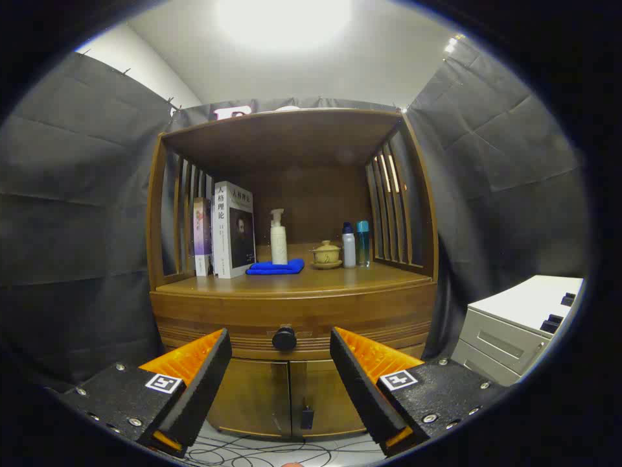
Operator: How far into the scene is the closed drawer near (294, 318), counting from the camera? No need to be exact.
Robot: 32 centimeters.
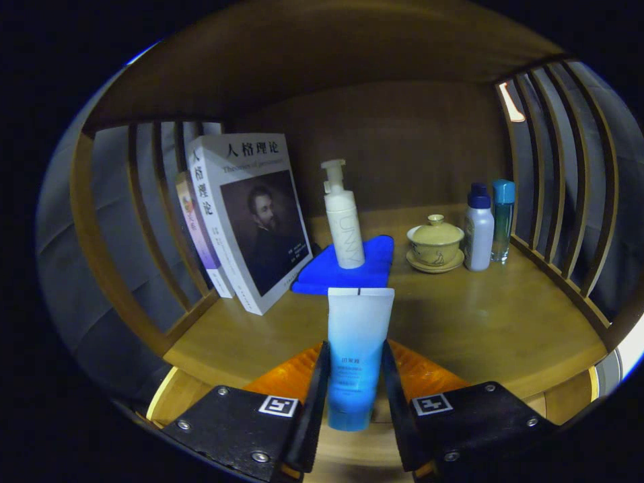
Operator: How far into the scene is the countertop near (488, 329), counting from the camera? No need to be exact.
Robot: 16 centimeters.
